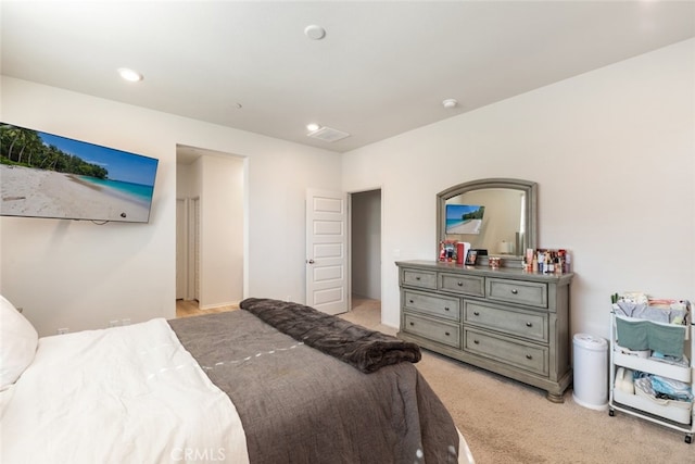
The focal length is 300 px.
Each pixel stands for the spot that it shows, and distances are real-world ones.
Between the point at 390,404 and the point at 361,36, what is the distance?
7.59 ft

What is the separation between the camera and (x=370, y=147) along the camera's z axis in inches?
184

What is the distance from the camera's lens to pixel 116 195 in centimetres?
287

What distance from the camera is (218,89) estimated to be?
114 inches

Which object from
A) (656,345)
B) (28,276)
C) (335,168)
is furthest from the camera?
(335,168)

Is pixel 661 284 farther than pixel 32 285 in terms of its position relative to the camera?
No

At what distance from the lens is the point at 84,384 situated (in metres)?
1.19

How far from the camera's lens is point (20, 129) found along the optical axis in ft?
7.22

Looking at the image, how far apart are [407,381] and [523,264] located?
2.08 meters

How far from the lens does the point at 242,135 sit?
13.3 ft

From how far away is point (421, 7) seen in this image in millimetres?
1854

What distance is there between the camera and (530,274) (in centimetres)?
252

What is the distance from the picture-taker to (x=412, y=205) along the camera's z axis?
406cm

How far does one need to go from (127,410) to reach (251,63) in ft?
8.12

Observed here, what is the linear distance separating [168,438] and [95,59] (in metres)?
2.94

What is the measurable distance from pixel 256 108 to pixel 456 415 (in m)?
3.48

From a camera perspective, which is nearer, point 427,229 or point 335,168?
point 427,229

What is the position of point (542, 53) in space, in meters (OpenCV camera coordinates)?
(1.53, -1.40, 2.33)

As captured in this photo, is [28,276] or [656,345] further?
[28,276]

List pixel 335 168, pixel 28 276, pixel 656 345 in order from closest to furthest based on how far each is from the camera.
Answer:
pixel 656 345
pixel 28 276
pixel 335 168

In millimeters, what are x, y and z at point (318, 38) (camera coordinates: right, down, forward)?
(-207, -1390, 2133)

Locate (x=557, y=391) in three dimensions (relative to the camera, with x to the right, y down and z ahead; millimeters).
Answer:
(1658, 1259, 2340)

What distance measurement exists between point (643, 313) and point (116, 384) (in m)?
3.15
